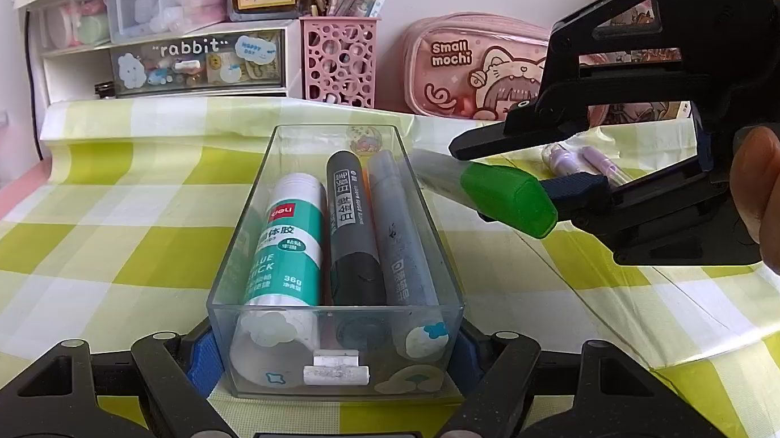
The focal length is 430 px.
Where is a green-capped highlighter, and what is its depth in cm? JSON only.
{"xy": [508, 195], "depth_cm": 14.3}
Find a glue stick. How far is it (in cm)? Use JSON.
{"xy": [275, 344], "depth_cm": 11.8}
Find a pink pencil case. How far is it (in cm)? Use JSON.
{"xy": [467, 64], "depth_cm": 35.5}
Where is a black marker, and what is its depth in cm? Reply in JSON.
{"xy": [356, 277], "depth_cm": 14.1}
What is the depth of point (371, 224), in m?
0.170
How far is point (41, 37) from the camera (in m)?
0.271
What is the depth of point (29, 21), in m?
0.262
